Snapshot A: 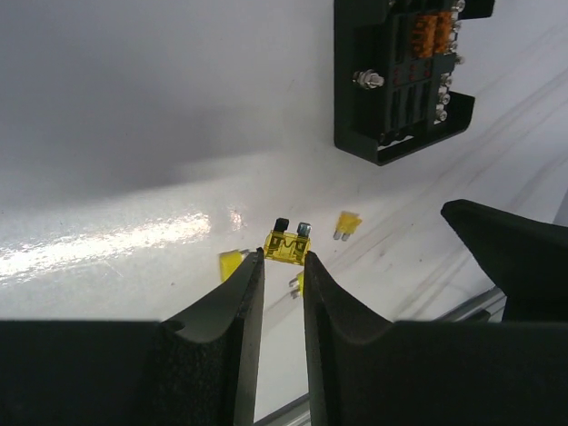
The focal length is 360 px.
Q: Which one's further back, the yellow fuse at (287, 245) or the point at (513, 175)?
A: From the camera's viewpoint, the farther of the yellow fuse at (287, 245) and the point at (513, 175) is the point at (513, 175).
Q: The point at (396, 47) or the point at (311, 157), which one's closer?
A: Weighing the point at (311, 157) against the point at (396, 47) for camera distance, the nearer is the point at (396, 47).
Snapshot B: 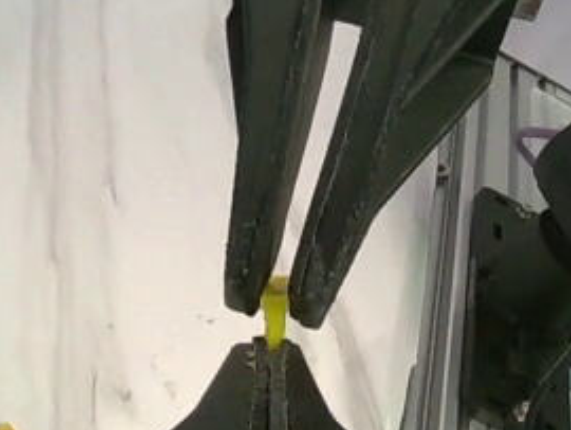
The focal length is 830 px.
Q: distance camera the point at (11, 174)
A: The depth at the point at (11, 174) is 16.8 inches.
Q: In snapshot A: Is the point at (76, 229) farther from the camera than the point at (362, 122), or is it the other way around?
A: Between the point at (76, 229) and the point at (362, 122), the one lying at greater depth is the point at (362, 122).
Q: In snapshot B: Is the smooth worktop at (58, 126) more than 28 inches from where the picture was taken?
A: Nope.
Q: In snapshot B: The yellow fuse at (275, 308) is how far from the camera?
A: The estimated depth of the yellow fuse at (275, 308) from the camera is 5.7 inches.
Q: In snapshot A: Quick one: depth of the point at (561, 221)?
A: Relative to the camera, the point at (561, 221) sits at a depth of 21.6 inches.
